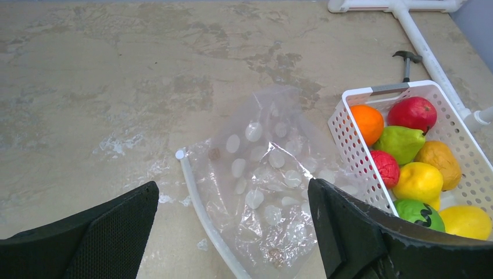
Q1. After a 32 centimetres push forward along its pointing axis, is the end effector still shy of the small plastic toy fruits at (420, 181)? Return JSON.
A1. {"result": false}

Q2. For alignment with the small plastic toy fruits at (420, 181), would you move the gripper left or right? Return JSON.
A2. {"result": "right"}

